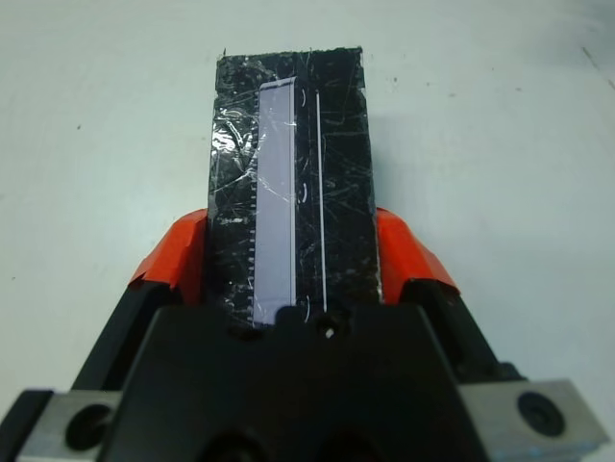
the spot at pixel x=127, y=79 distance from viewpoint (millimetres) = 198
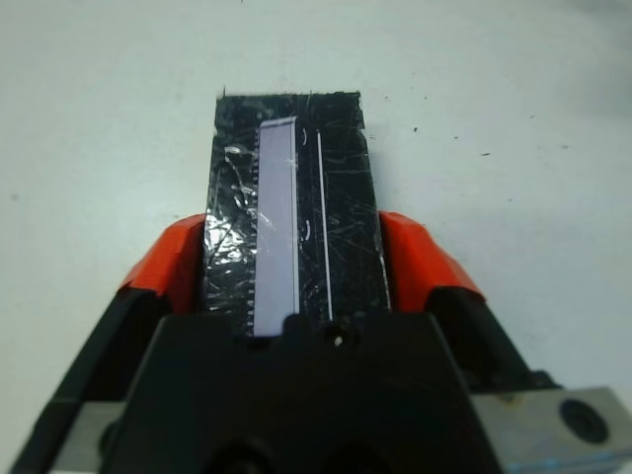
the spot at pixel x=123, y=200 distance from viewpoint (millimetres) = 141
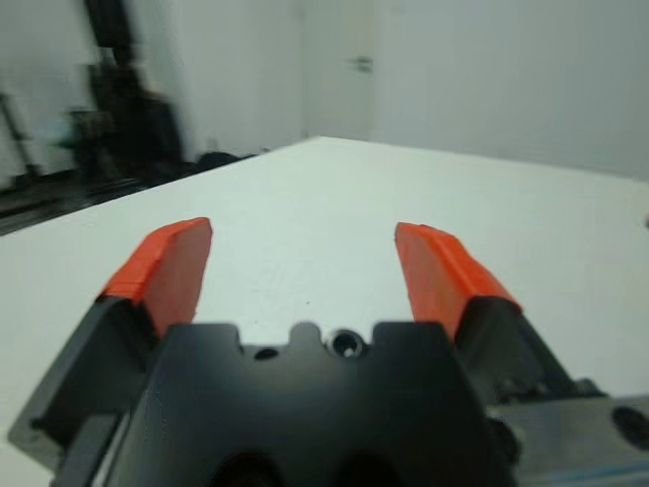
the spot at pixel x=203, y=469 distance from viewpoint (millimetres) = 42
